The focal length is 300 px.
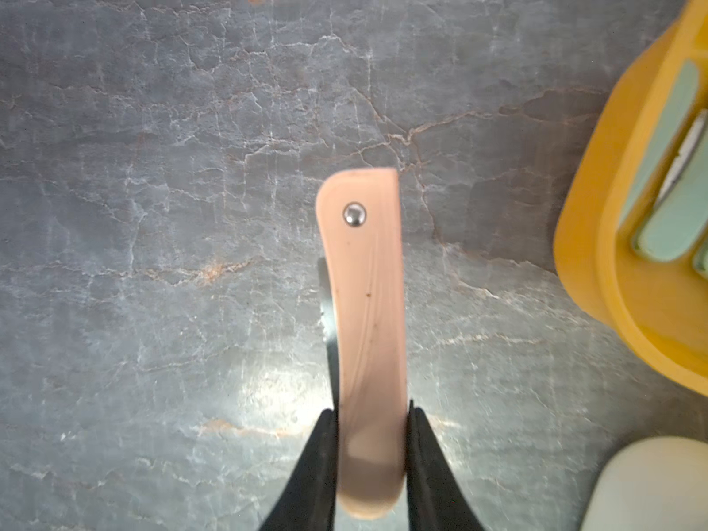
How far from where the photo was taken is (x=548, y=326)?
0.550 ft

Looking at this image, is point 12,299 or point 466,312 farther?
point 12,299

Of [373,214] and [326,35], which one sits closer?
[373,214]

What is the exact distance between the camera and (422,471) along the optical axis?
69 millimetres

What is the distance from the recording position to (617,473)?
0.163 metres

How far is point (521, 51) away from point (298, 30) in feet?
0.432

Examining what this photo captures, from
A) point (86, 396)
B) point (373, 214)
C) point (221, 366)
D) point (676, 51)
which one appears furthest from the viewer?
point (86, 396)

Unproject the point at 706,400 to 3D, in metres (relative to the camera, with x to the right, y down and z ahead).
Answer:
(0.193, 0.069, 0.156)

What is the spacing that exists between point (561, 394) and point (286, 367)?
0.167 m

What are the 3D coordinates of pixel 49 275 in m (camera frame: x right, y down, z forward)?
(-0.222, 0.006, 0.226)

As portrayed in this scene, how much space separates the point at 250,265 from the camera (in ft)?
0.647

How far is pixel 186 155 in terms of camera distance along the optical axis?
0.657ft

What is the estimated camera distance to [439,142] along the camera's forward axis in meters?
0.172

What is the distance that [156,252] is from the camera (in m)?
0.209

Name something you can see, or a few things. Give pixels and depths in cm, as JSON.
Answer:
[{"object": "yellow storage box", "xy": [606, 275], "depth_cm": 10.6}, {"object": "peach-pink fruit knife", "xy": [365, 321], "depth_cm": 8.2}]

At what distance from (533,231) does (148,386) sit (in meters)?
0.270

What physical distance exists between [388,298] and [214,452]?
0.202 m

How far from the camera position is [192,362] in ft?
0.687
